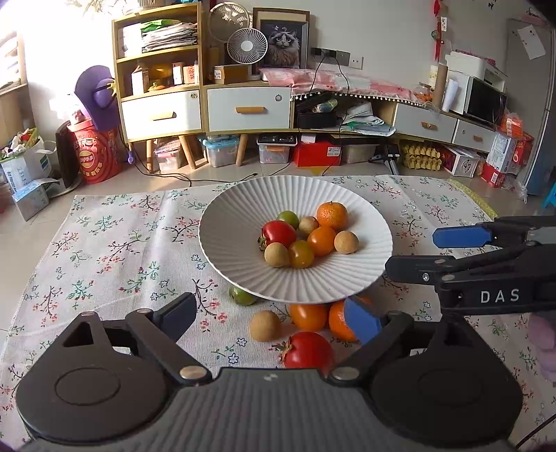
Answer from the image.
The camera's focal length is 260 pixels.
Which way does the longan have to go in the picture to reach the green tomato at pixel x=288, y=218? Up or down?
Up.

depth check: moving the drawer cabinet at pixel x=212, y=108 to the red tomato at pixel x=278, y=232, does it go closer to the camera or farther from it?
Closer.

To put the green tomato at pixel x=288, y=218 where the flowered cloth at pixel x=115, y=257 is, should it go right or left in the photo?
Left.

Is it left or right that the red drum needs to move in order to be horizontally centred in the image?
Right.

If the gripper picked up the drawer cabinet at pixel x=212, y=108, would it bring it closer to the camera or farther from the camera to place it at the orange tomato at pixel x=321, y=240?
Closer.

